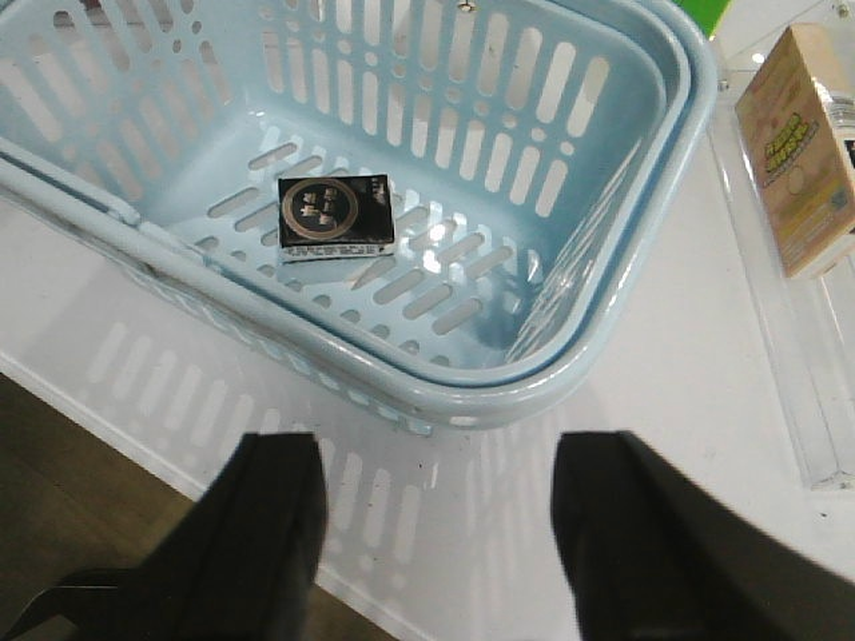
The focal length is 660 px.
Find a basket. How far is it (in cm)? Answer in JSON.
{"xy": [532, 127], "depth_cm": 38.7}
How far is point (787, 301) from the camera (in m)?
0.457
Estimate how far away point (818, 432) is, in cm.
41.7
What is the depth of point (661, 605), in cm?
7.7
